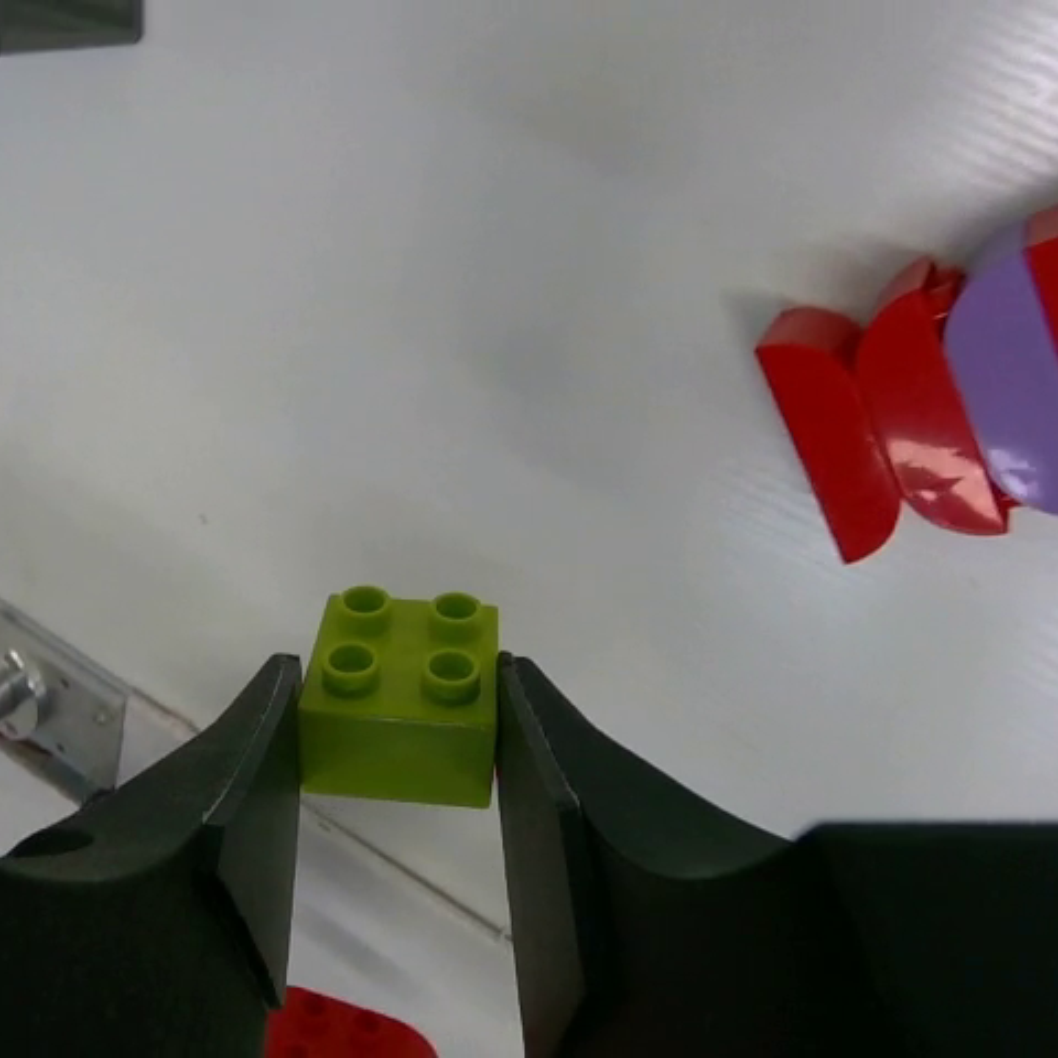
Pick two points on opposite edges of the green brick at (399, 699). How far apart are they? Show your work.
True span ≈ 3.5 cm
Opposite edges: (392, 798), (407, 600)
Span in the image = √((407 - 392)² + (798 - 600)²) = 199 px
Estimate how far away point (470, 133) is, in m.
0.249
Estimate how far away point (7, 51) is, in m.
0.240
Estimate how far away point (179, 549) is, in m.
0.393
